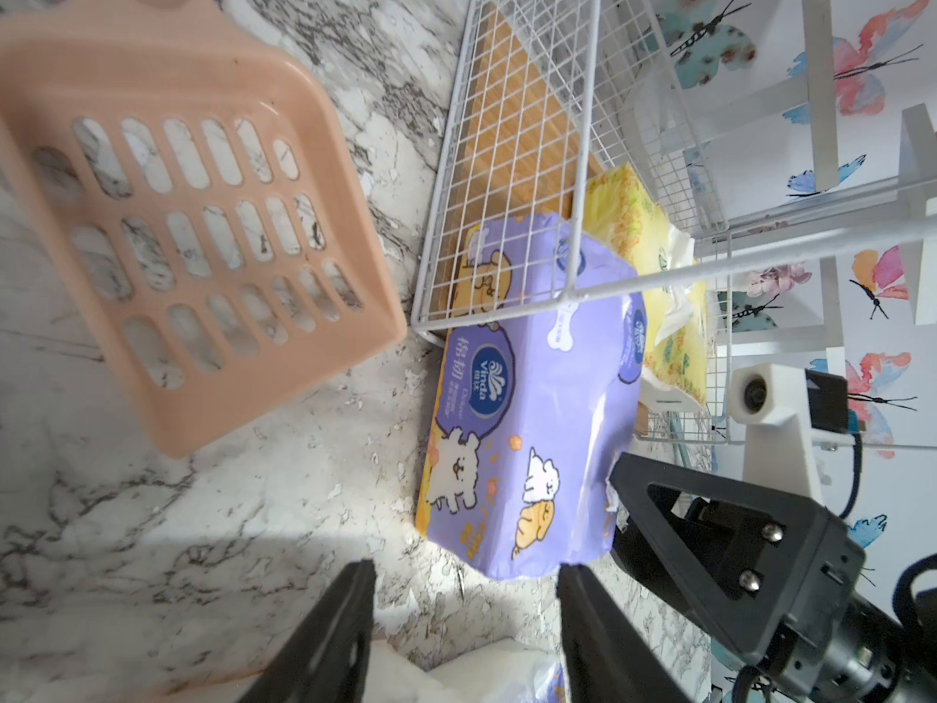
### gap between jaw tips and the lilac pack? (Unit: cm)
Roughly 7.5 centimetres.

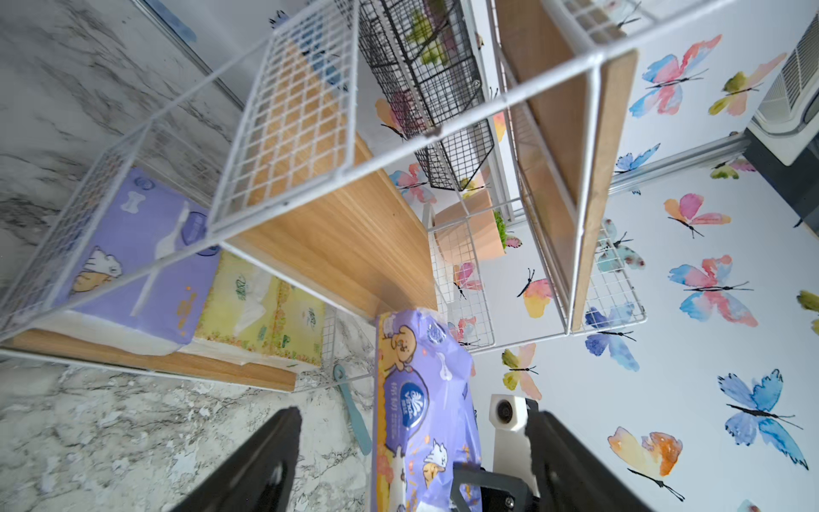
### gap between jaw tips and the lilac pack at [413, 350]? (Unit: cm)
Roughly 9.4 centimetres.

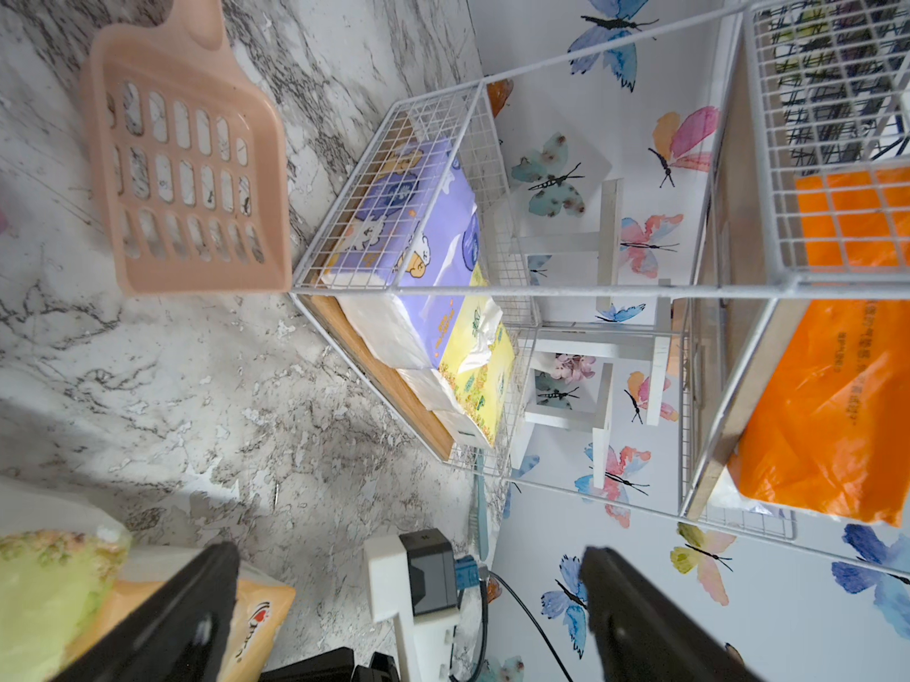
### gap between jaw tips and the bright orange pack? (Unit: cm)
Roughly 22.3 centimetres.

